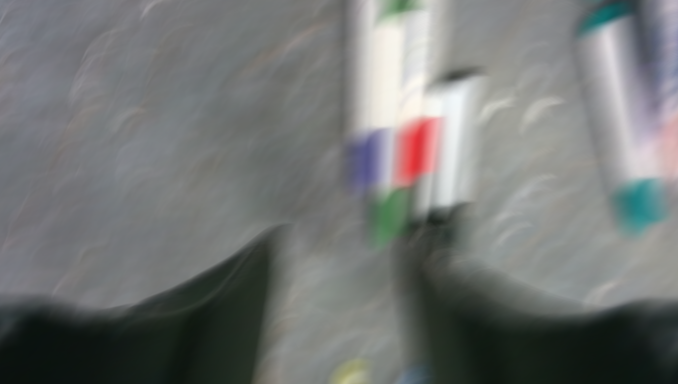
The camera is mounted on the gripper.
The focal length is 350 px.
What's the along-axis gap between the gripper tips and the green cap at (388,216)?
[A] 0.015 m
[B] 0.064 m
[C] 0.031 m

C

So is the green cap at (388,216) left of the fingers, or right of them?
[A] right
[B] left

A

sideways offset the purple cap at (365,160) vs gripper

0.014 m to the right

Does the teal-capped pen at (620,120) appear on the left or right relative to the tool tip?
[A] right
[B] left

A

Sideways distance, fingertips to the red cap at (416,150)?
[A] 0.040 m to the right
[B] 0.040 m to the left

A

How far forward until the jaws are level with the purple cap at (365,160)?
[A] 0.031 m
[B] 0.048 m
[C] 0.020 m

B

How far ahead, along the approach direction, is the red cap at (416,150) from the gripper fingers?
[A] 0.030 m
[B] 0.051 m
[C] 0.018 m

B

